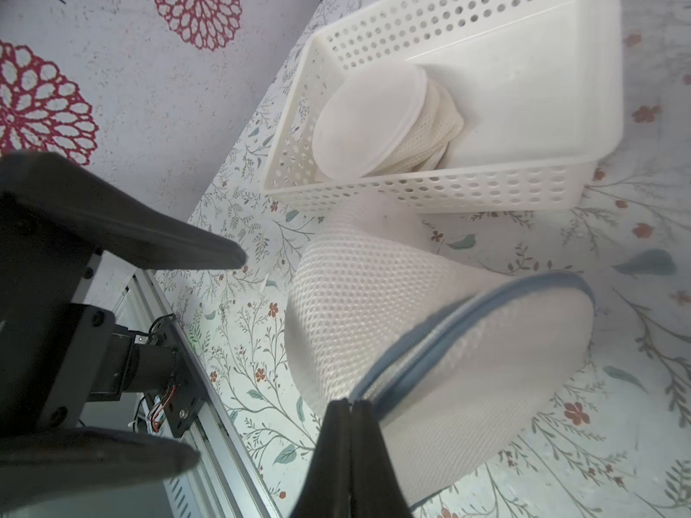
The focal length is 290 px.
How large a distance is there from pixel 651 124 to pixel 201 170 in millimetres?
748

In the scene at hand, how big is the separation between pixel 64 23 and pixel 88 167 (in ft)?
0.692

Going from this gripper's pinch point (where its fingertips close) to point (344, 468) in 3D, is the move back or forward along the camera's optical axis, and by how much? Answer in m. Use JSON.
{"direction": "back", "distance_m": 0.028}

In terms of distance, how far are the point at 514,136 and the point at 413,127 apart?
0.104m

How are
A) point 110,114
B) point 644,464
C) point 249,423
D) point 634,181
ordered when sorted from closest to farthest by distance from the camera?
point 644,464
point 634,181
point 249,423
point 110,114

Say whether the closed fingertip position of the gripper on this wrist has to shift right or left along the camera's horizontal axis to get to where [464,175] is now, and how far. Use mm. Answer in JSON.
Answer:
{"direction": "right", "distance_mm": 95}

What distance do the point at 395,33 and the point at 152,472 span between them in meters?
0.473

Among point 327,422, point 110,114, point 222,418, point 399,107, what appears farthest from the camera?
point 110,114

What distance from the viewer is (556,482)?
20.1 cm

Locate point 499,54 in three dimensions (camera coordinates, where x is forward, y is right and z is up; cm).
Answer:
(33.2, 18.1, 22.4)

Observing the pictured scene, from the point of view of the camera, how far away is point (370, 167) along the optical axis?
1.031 ft

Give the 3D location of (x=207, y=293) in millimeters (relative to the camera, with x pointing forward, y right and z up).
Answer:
(497, -234, -54)

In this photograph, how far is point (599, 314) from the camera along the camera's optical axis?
0.708ft

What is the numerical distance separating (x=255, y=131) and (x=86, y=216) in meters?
0.544

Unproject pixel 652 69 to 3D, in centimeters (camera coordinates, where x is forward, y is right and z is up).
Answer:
(24.7, 27.1, 15.6)

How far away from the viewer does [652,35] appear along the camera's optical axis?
256mm

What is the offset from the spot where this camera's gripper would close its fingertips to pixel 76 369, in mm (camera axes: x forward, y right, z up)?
(35, -121, 3)

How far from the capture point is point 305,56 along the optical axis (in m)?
0.416

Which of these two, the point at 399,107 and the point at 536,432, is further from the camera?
the point at 399,107

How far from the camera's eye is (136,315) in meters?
0.607

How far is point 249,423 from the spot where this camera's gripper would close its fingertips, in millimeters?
322

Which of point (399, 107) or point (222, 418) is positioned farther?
point (222, 418)

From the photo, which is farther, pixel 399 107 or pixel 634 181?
pixel 399 107

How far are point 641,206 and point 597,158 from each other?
0.091 metres

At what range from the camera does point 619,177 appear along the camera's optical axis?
236 millimetres

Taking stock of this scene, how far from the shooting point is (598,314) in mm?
216

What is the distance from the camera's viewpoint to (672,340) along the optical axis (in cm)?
19.2
